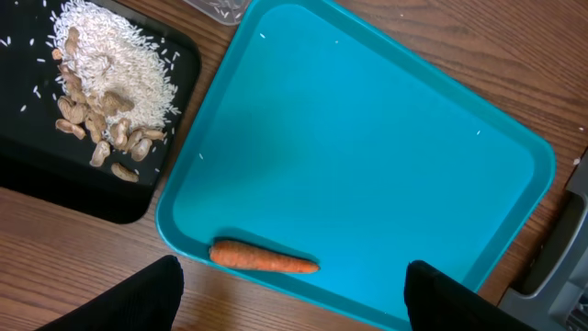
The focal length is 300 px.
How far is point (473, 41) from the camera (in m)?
0.325
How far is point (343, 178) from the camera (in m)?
0.345
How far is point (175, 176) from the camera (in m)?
0.307
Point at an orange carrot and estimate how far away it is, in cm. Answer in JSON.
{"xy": [233, 254], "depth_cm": 32.3}
